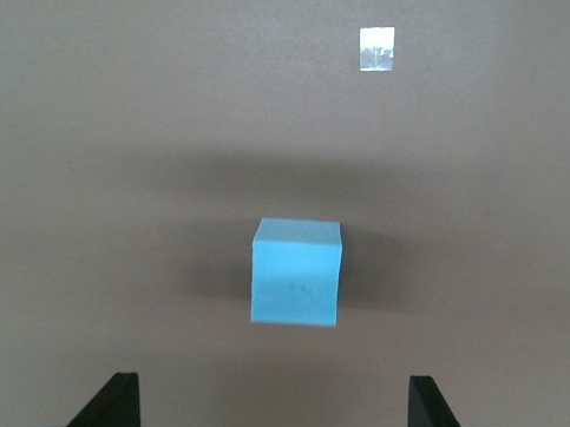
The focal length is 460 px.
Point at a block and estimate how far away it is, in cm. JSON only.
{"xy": [295, 274], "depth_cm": 30.2}
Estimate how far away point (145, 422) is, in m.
0.405
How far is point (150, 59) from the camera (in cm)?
32.5
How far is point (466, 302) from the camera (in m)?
0.370
